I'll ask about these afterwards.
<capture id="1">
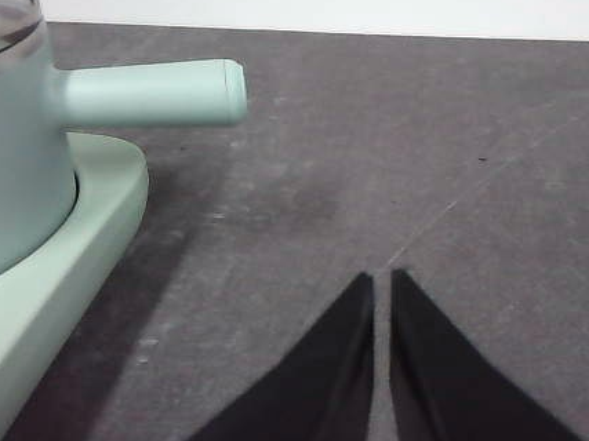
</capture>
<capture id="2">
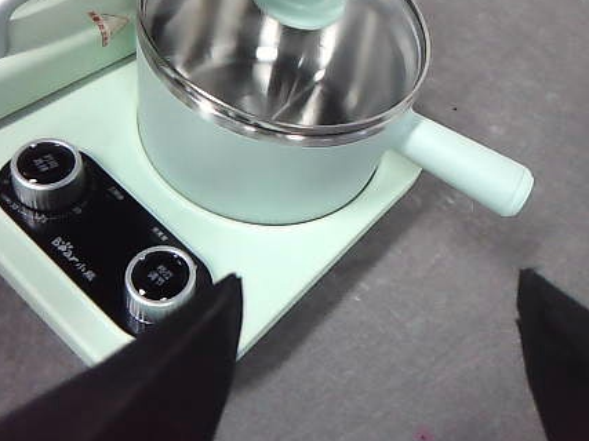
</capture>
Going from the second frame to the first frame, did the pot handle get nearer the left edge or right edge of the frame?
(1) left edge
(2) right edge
1
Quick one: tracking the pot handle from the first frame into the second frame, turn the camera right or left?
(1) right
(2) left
1
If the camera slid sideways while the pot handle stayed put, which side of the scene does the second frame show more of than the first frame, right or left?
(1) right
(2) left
2
